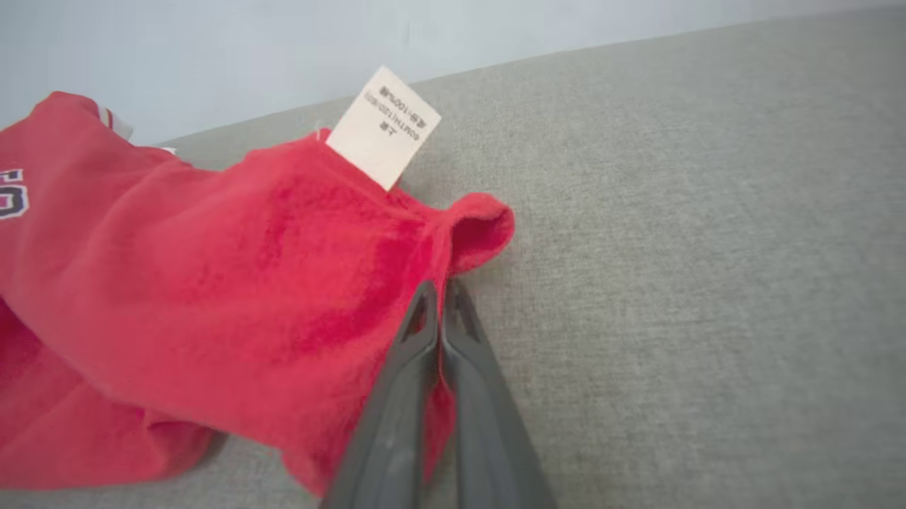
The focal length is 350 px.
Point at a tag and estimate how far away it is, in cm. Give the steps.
Location: (388, 122)
Opposite edges: (355, 166), (413, 91)
Apparent span = √((413 - 355)² + (166 - 91)²) = 95 px
Actual span ≈ 3.5 cm
Distance = focal length · actual span / apparent span = 350 · 3.5 / 95 = 12.9 cm
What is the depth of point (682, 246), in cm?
11.1
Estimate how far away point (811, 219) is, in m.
0.107
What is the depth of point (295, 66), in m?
0.421
